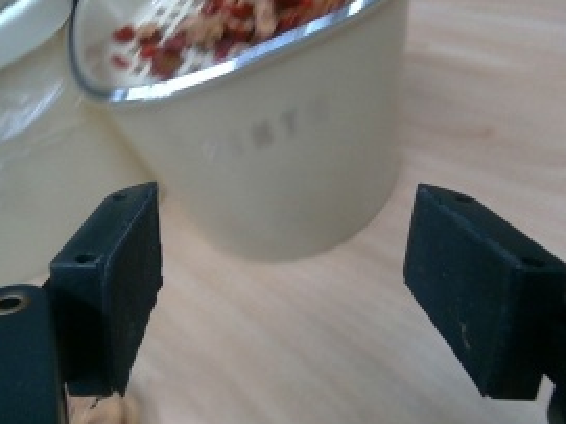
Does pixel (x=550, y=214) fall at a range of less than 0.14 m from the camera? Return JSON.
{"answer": false}
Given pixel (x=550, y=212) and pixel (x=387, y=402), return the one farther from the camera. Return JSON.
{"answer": "pixel (x=550, y=212)"}
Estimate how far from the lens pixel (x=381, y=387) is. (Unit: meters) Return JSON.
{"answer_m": 0.202}
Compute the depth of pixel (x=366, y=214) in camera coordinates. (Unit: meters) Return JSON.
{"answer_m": 0.243}
